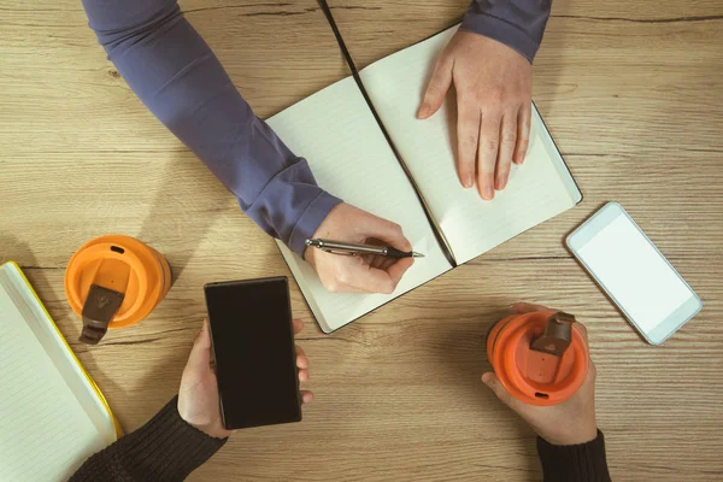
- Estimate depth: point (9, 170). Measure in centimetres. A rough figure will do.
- 81 centimeters
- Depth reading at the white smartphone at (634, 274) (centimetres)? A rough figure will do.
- 82 centimeters
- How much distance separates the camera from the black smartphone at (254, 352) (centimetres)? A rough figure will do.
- 72 centimeters
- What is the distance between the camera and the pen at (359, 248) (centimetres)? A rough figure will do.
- 73 centimeters
